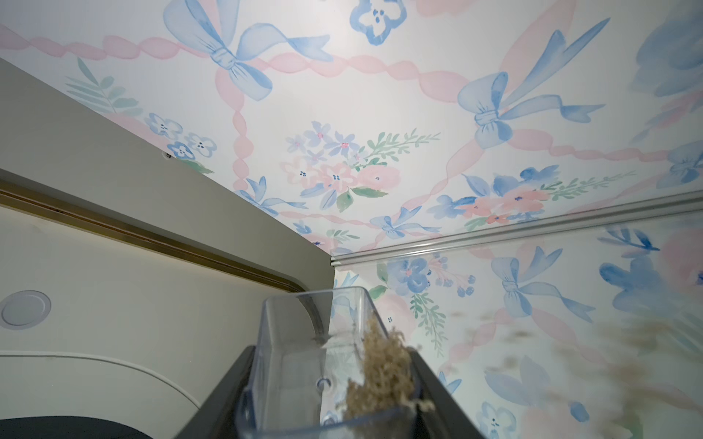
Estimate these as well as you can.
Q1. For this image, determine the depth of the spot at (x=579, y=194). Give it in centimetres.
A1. It's roughly 52.6 centimetres from the lens.

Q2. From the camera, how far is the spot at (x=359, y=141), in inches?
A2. Looks like 18.1 inches.

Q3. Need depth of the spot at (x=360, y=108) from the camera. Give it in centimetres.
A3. 39.8 centimetres or so.

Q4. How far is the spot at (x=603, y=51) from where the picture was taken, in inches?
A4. 11.6 inches or so.

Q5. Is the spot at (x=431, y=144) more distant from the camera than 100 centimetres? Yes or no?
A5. no

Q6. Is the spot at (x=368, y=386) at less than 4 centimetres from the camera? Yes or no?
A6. no

